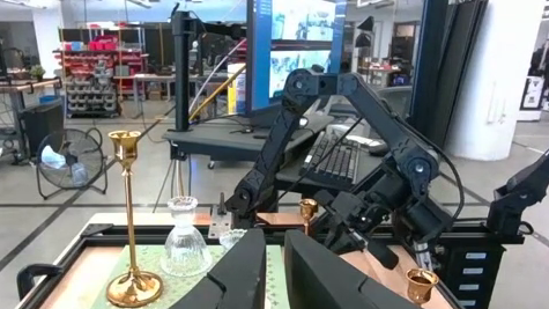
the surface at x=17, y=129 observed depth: 2.9 m.
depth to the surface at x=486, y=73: 3.0 m.
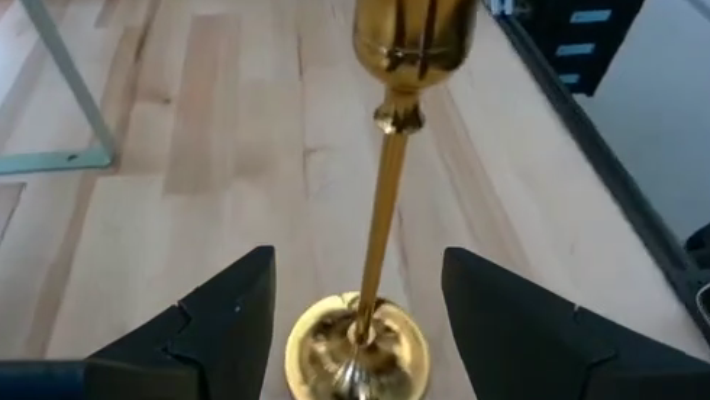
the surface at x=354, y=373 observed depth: 0.2 m.
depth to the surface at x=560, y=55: 0.5 m.
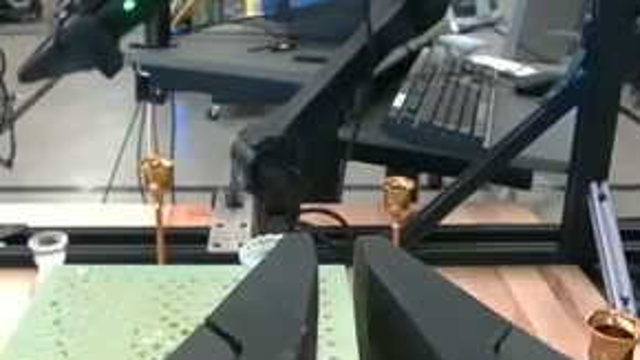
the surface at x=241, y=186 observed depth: 0.8 m.
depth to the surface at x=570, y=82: 0.8 m.
